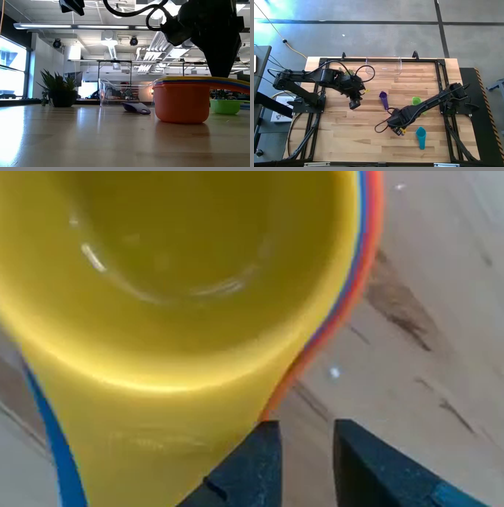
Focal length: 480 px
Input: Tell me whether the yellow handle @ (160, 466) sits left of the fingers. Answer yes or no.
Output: Yes.
